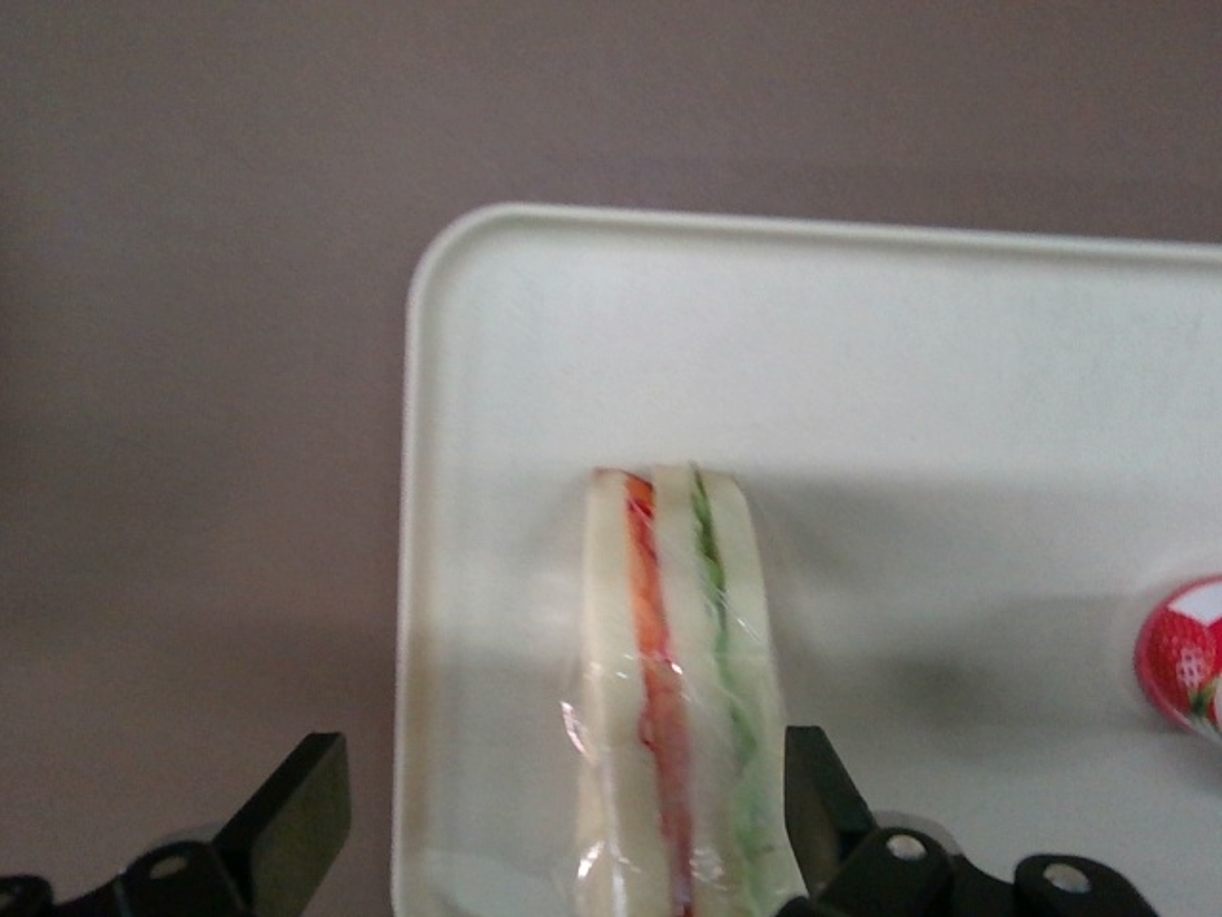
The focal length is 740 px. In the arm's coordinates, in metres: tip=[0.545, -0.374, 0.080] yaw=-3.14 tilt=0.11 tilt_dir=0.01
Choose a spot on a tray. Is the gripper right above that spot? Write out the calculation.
Tray: pixel (965, 425)
Where the gripper would land: (584, 646)
Offset right in the image ≈ 0.110 m
Offset up in the image ≈ 0.054 m
Image right, in the arm's axes = (cos(yaw), sin(yaw)) = (cos(-3.14), sin(-3.14)) = (-1.000, -0.002)
Image up, in the arm's axes = (-sin(yaw), cos(yaw)) = (0.002, -1.000)
Move = offset right * image right + offset up * image up = 0.110 * (-1.000, -0.002) + 0.054 * (0.002, -1.000) = (-0.110, -0.054) m
Target = tip + move = (0.545, -0.374) + (-0.110, -0.054) = (0.435, -0.428) m
Distance to move = sqrt((-0.110)^2 + (-0.054)^2) = 0.123 m
Lined up (within 0.02 m)? 0.123 >= 0.02, so no
